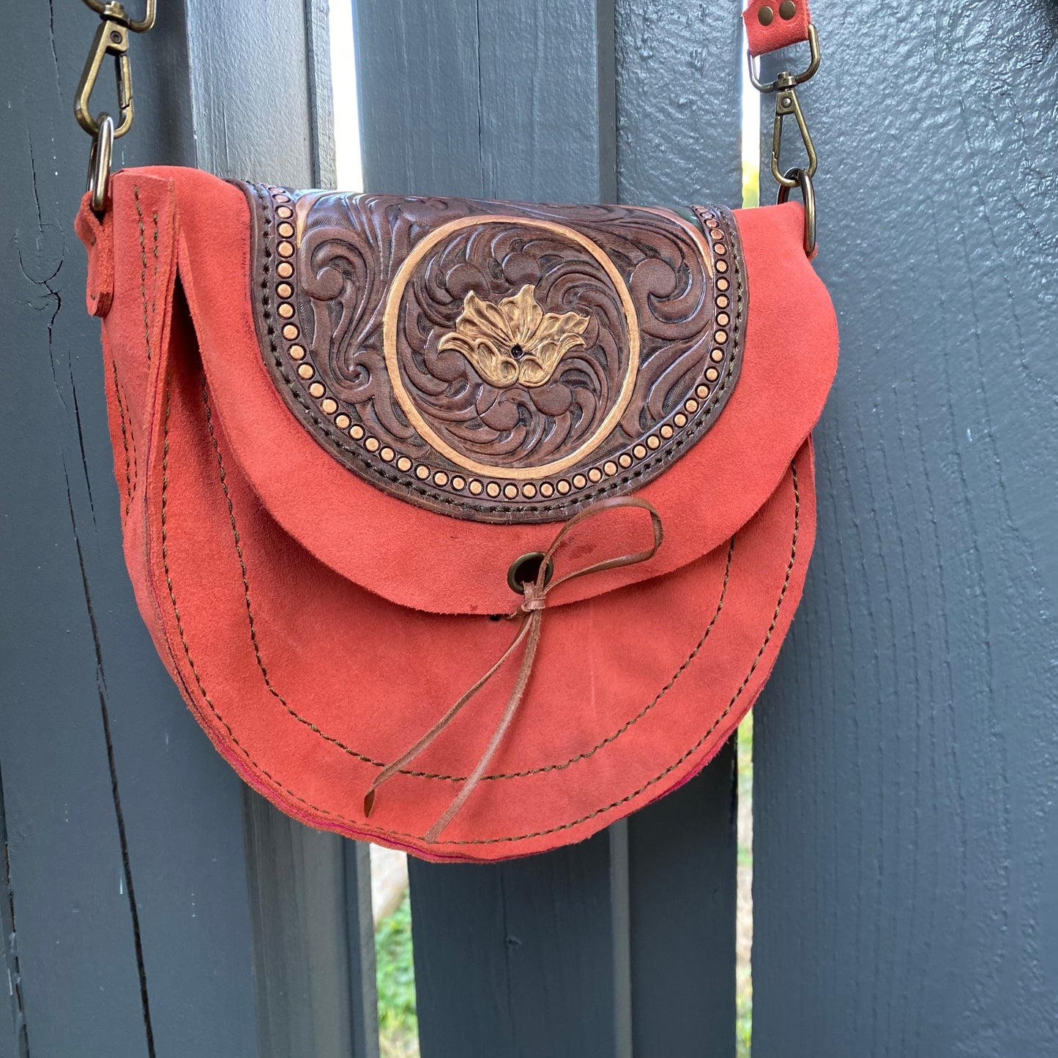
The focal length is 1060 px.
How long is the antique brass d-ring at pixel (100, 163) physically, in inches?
about 1.1 in

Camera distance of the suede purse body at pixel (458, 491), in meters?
about 0.330 m

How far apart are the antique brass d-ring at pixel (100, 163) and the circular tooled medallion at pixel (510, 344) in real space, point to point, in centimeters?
about 12.9 cm

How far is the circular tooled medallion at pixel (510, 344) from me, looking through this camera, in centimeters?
about 33.3 cm

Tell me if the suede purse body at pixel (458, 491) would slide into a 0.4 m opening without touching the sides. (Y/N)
Y

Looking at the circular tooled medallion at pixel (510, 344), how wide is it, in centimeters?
about 8.0 cm

